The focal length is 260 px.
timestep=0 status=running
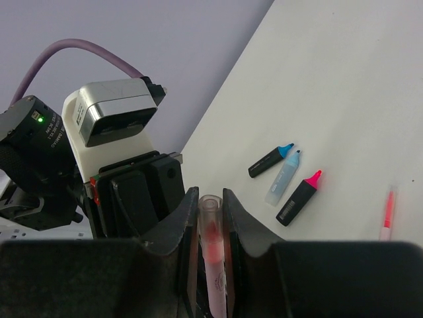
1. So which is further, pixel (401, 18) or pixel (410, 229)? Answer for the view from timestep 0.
pixel (401, 18)
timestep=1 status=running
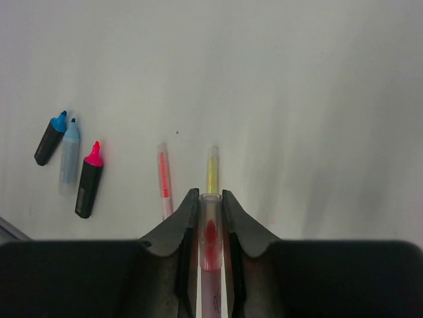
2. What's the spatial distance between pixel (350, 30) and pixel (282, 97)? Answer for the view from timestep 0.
around 17.1 cm
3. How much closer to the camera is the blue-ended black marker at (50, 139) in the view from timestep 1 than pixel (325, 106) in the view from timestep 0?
9.4 cm
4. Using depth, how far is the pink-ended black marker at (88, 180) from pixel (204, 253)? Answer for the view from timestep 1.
around 22.7 cm
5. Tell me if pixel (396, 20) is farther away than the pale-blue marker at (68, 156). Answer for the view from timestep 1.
no
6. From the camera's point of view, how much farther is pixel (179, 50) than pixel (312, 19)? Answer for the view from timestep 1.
around 6.2 cm
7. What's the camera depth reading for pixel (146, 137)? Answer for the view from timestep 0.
around 20.0 cm
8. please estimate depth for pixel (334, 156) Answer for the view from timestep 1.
around 18.6 cm
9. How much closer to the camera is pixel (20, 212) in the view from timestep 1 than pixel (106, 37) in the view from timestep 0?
18.9 cm
